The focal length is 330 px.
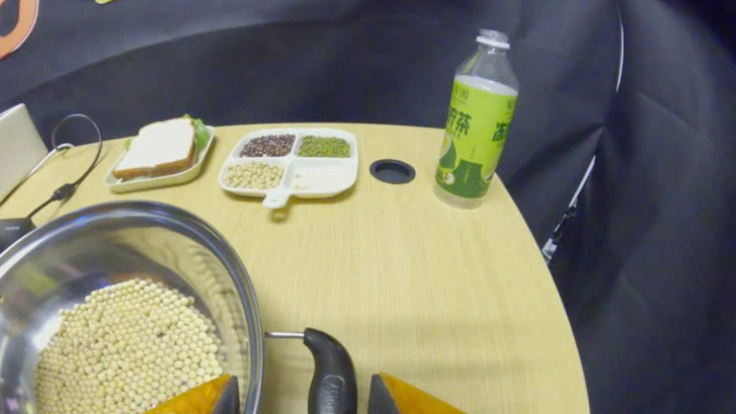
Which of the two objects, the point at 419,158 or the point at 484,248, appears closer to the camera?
the point at 484,248

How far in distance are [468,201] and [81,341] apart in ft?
1.32

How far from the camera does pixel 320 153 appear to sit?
40.9cm

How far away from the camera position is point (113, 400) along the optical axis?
13.1 cm

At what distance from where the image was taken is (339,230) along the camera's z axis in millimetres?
313

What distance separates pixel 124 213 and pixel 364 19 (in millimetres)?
537

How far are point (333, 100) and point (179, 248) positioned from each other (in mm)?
501

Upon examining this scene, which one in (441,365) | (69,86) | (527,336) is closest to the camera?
(441,365)

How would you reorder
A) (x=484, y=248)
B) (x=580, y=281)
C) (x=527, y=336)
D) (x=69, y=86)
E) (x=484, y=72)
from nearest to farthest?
(x=527, y=336), (x=484, y=72), (x=484, y=248), (x=69, y=86), (x=580, y=281)

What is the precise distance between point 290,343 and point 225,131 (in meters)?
0.42

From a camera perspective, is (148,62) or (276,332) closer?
(276,332)

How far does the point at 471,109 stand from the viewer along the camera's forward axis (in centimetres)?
28.8

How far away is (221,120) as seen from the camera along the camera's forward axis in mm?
603

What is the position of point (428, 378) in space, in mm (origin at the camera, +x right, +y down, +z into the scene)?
(48, 131, 196)

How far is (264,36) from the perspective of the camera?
50.7 cm

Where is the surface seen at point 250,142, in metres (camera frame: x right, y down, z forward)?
(-0.159, -0.108, 0.429)

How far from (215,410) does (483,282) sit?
0.801 ft

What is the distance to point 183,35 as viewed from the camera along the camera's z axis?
46.8cm

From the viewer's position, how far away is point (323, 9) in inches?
19.15

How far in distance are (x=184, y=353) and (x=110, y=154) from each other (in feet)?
1.56

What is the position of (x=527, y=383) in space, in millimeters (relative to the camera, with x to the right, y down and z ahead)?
(132, 142, 194)

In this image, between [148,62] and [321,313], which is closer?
[321,313]

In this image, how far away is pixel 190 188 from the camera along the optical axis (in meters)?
0.36
